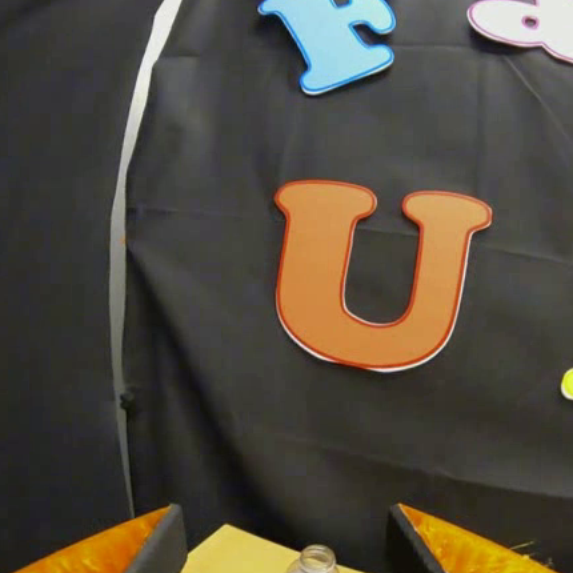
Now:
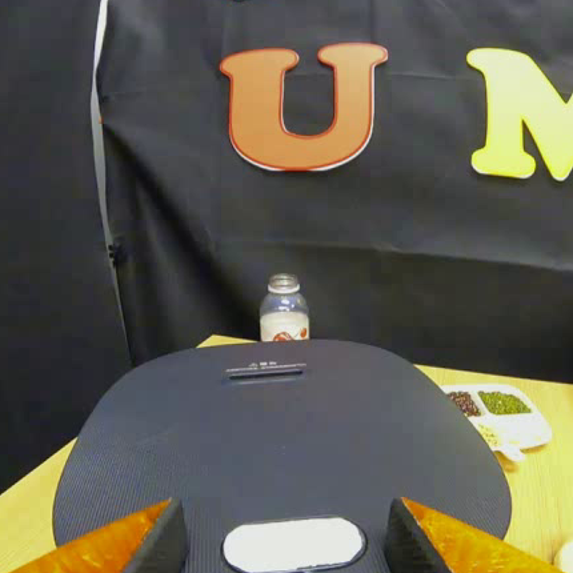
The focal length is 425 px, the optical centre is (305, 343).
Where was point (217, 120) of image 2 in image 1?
[264, 274]
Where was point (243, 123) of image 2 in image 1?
[295, 287]
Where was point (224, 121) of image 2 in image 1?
[272, 279]
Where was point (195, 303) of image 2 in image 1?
[208, 476]
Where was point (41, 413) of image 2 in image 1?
[27, 548]
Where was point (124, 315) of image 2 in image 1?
[131, 476]
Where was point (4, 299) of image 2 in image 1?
out of view
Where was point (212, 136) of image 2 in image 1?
[254, 295]
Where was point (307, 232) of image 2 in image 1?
[349, 437]
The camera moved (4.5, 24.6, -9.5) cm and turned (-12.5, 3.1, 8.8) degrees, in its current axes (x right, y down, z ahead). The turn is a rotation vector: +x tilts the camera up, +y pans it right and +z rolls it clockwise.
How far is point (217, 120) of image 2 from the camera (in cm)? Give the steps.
Match in image 1: (264, 274)
Lens distortion: too large to triangulate
Depth by eye: about 71.6 cm
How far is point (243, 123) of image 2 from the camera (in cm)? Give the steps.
Match in image 1: (295, 287)
Lens distortion: too large to triangulate
Depth by eye: about 71.0 cm
